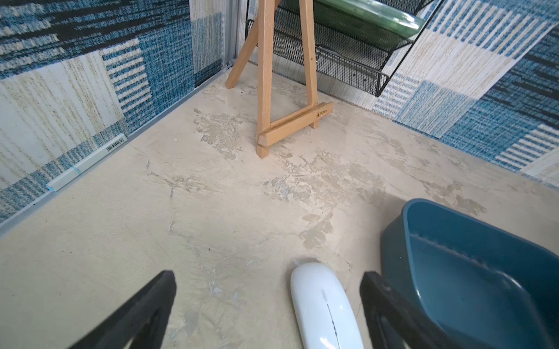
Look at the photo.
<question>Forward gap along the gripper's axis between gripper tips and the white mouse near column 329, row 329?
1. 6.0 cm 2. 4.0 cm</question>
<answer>2</answer>
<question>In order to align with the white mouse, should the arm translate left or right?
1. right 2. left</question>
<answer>1</answer>
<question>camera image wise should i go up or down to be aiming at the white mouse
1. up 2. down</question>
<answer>2</answer>
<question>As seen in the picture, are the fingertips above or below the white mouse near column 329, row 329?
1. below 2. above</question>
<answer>2</answer>
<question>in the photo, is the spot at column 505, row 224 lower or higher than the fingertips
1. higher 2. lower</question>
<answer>1</answer>
